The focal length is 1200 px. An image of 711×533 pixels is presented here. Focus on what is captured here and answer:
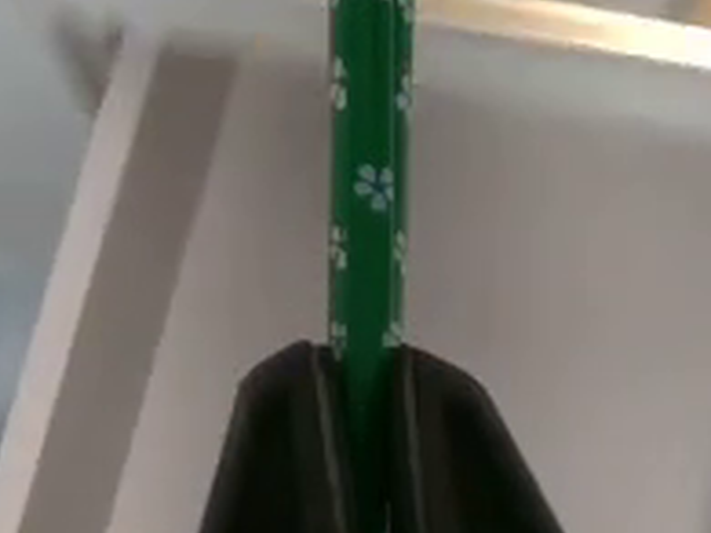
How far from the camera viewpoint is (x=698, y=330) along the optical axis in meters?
0.649

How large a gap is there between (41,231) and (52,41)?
0.296 metres

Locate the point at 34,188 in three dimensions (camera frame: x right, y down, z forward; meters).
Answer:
(-0.178, -0.043, 0.660)

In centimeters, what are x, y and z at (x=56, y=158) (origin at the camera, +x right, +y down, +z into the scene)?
(-15.1, -5.4, 60.5)

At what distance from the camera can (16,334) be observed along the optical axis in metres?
1.044

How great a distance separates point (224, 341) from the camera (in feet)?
2.120

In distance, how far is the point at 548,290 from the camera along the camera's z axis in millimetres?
656

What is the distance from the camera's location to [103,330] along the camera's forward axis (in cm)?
54.8

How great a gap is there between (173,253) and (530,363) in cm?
19.9

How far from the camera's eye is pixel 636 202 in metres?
0.662

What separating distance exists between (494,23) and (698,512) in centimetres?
34.3

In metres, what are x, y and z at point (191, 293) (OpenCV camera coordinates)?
(-0.090, 0.015, 0.647)

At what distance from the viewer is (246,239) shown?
0.649 m

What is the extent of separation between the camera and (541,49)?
15.44 inches

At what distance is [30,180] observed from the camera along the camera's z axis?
2.148ft
